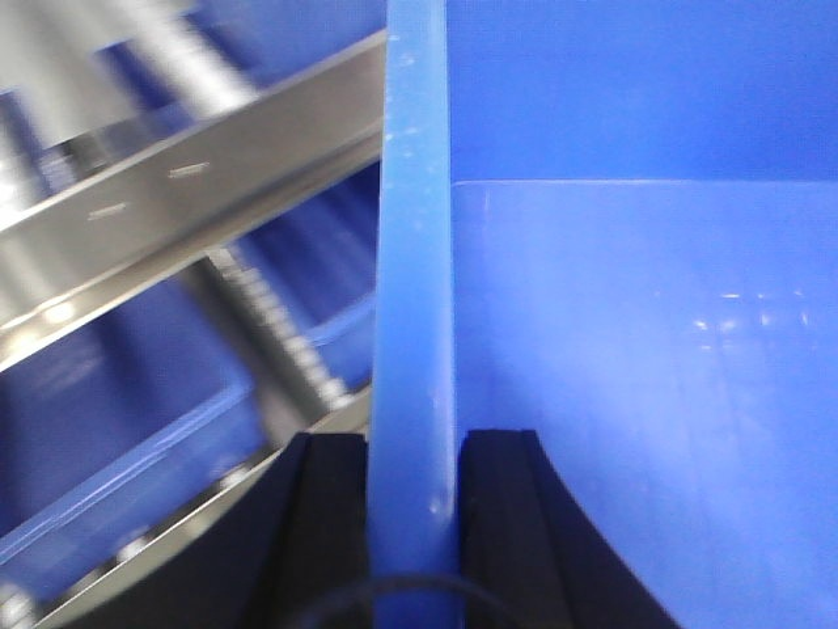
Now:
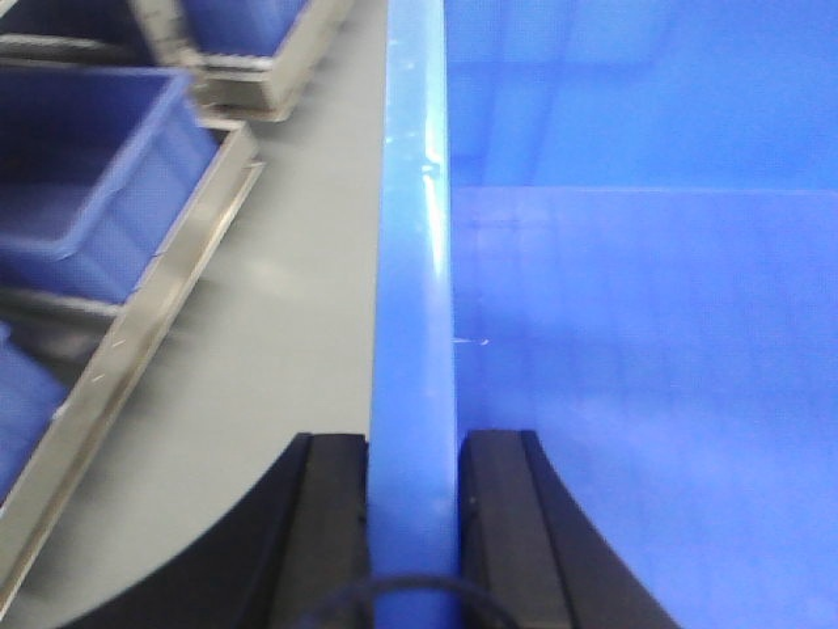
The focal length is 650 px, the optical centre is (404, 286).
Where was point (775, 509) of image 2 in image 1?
[791, 526]
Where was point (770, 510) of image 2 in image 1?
[786, 527]
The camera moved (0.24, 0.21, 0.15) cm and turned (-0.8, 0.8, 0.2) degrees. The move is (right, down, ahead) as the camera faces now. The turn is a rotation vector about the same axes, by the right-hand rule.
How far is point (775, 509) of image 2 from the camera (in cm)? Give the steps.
Match in image 1: (791, 526)
Lens distortion: small
Corrected for the turn = (791, 526) rotated by (0.8, -0.8, -0.2) degrees = (778, 513)
Disparity in y = 513 - 509 = 4 px, too small to triangulate
Depth by eye ≈ 27.1 cm
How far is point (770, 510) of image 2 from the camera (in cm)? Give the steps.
Match in image 1: (786, 527)
Lens distortion: small
Corrected for the turn = (786, 527) rotated by (0.8, -0.8, -0.2) degrees = (773, 514)
Disparity in y = 514 - 510 = 4 px, too small to triangulate
Depth by eye ≈ 26.9 cm
